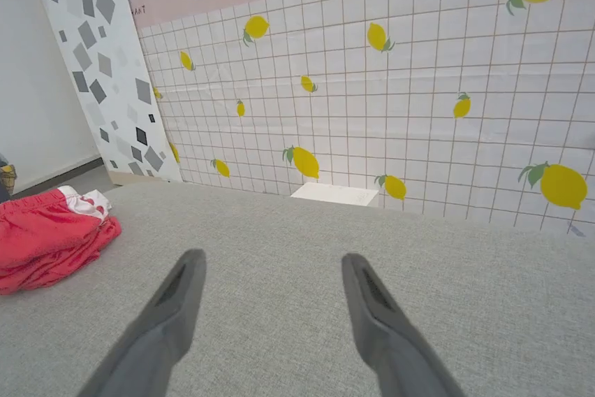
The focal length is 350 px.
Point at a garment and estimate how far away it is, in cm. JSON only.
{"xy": [44, 233], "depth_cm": 33.9}
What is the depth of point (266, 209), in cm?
43.6
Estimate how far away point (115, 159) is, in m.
1.579
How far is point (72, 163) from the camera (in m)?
1.949
